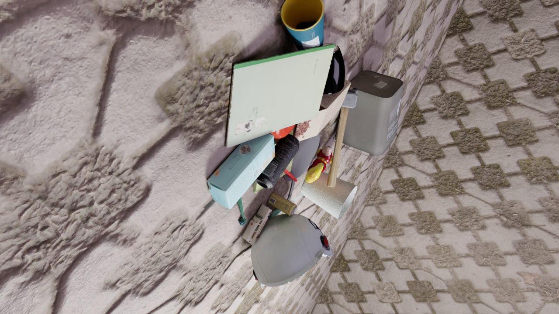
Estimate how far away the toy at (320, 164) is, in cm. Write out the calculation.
Edges: (329, 147), (308, 183)
Actual size ≈ 13.8 cm
Apparent size = √((329 - 308)² + (183 - 147)²) = 42 px
Focal length ≈ 400 px
Depth = focal length · actual size / apparent size = 400 · 13.8 / 42 = 131.4 cm
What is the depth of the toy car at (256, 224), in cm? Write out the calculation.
Edges: (266, 206), (246, 242)
Actual size ≈ 11.5 cm
Apparent size = √((266 - 246)² + (242 - 206)²) = 41 px
Depth = focal length · actual size / apparent size = 400 · 11.5 / 41 = 112.2 cm
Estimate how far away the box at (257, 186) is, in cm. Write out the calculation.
Edges: (288, 126), (262, 189)
Actual size ≈ 17.8 cm
Apparent size = √((288 - 262)² + (189 - 126)²) = 68 px
Depth = focal length · actual size / apparent size = 400 · 17.8 / 68 = 104.7 cm
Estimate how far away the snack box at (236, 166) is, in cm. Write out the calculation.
Edges: (269, 133), (214, 201)
Actual size ≈ 18.5 cm
Apparent size = √((269 - 214)² + (201 - 133)²) = 87 px
Depth = focal length · actual size / apparent size = 400 · 18.5 / 87 = 85.1 cm
